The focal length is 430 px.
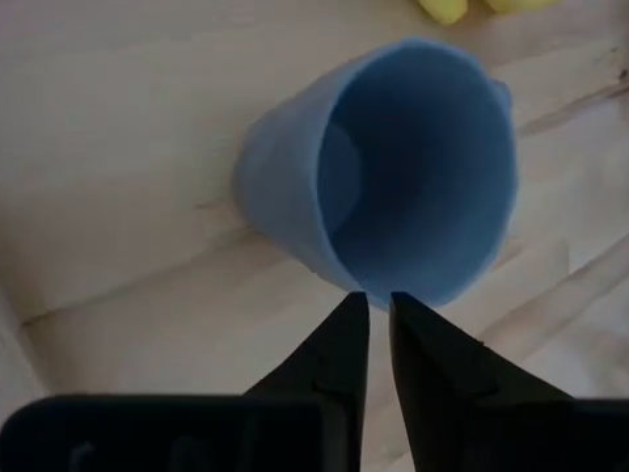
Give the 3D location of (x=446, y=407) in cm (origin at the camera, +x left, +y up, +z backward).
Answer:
(-2.0, -2.6, -6.4)

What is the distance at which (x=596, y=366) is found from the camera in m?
0.405

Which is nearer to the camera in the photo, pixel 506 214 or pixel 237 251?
pixel 506 214

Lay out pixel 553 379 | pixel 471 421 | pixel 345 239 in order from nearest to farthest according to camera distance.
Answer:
1. pixel 471 421
2. pixel 345 239
3. pixel 553 379

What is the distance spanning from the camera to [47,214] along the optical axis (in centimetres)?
17.7

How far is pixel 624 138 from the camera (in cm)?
37.1

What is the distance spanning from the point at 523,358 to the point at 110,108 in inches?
13.59

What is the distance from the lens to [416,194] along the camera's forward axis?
7.67 inches

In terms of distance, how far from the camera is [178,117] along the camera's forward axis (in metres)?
0.194

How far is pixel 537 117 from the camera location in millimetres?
310

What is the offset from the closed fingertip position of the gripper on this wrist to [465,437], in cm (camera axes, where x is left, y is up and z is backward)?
(-0.4, -0.8, 5.2)

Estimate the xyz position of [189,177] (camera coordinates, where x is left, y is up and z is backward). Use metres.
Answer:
(0.058, 0.027, -0.201)

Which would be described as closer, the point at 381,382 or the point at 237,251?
the point at 237,251

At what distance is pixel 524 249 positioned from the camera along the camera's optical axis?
0.324m

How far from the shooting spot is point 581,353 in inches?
15.23

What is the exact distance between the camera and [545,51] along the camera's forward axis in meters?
0.304

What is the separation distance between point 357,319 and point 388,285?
0.241 feet

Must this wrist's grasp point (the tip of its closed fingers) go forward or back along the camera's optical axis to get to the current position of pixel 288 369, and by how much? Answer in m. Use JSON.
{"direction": "back", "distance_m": 0.043}

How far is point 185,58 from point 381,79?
0.090 m

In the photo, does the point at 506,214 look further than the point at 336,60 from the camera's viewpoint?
No

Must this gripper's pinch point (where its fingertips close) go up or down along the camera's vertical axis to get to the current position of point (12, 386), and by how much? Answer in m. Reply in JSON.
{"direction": "down", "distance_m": 0.029}

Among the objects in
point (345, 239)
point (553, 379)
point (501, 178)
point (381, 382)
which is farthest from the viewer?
point (553, 379)

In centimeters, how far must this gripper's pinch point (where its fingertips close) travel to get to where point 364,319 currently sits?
2.3

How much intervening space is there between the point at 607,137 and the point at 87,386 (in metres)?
0.426

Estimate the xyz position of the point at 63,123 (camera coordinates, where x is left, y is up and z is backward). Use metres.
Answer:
(0.100, 0.045, -0.175)

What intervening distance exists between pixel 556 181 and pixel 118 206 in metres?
0.317

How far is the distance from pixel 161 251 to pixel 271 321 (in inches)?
2.74
